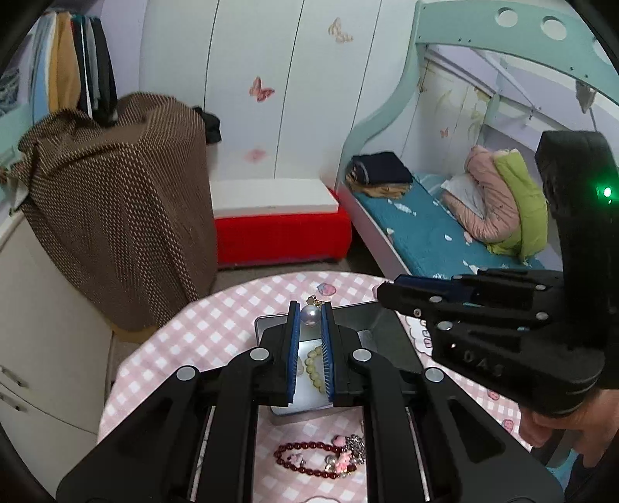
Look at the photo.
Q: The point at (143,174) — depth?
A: The camera is 0.38 meters from the point at (143,174).
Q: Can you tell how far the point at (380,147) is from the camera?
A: About 1.30 meters.
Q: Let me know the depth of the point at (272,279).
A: 0.33 meters or so.
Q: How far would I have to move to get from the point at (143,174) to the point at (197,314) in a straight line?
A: About 0.33 meters apart.
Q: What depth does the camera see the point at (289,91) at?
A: That's 0.98 meters.
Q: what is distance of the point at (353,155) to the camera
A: I'd estimate 1.24 meters.
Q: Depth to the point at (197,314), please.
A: Close to 0.27 meters.
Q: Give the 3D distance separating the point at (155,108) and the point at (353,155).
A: approx 1.02 meters
